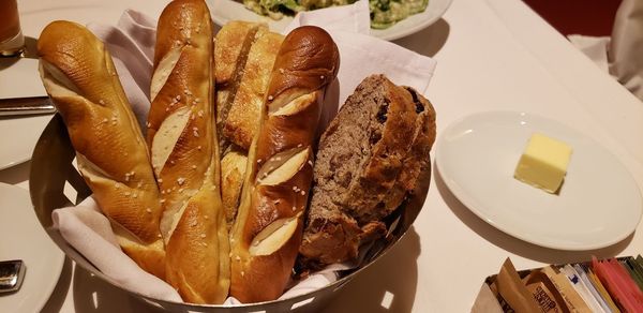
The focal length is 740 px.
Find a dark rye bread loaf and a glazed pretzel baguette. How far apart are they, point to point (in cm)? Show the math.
Dark rye bread loaf: pixel (365, 167), depth ≈ 44.5 cm
Glazed pretzel baguette: pixel (280, 167), depth ≈ 46.0 cm
Difference in the image plane ≈ 5.2 cm
Depth difference = 46.0 − 44.5 = 1.5 cm
Distance = √(difference in the image plane² + depth difference²) = √(5.2² + 1.5²) = 5.4 cm
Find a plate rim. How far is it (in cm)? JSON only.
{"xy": [499, 226], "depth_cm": 52.9}
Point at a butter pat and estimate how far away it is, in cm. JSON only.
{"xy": [543, 163], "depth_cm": 55.8}
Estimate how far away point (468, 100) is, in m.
0.67
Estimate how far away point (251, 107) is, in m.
0.50
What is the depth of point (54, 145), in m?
0.46
